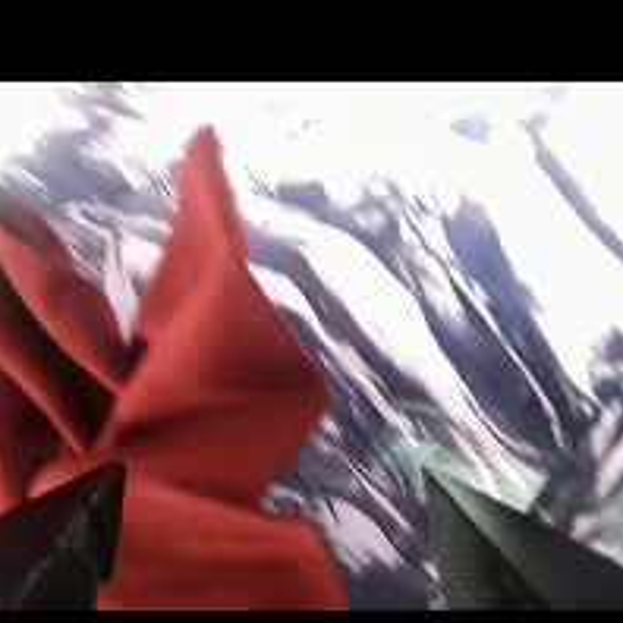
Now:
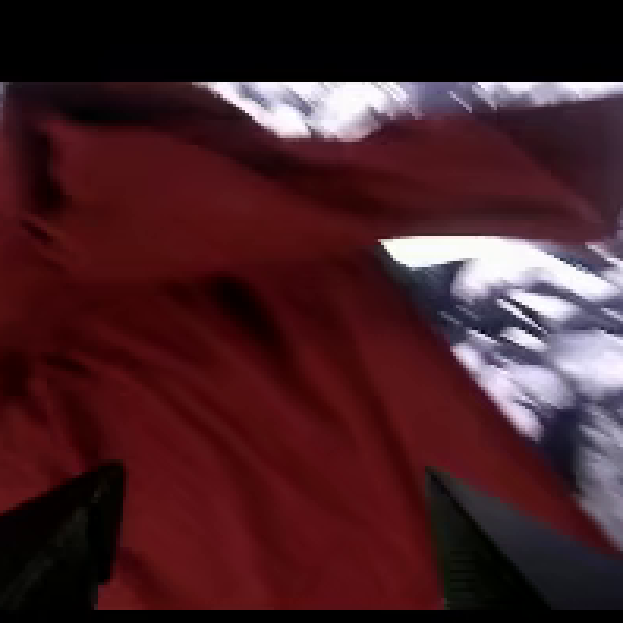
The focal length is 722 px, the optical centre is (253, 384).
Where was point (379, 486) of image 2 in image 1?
out of view
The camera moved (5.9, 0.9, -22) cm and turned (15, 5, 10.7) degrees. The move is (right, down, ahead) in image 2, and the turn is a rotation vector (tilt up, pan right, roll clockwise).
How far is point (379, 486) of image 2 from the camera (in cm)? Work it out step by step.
Match in image 1: out of view, so can't triangulate
Depth ≈ 34.1 cm
